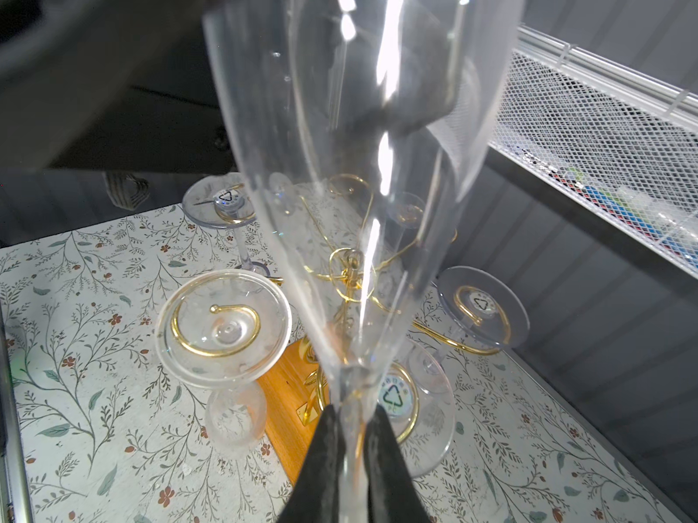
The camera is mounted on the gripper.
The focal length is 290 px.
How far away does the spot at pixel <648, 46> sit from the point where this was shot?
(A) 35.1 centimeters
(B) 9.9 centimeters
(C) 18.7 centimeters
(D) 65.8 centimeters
(A) 35.1 centimeters
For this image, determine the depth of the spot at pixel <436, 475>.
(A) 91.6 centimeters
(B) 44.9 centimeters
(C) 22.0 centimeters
(B) 44.9 centimeters
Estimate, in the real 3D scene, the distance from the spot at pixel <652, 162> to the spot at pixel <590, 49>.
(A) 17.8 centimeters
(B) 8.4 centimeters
(A) 17.8 centimeters
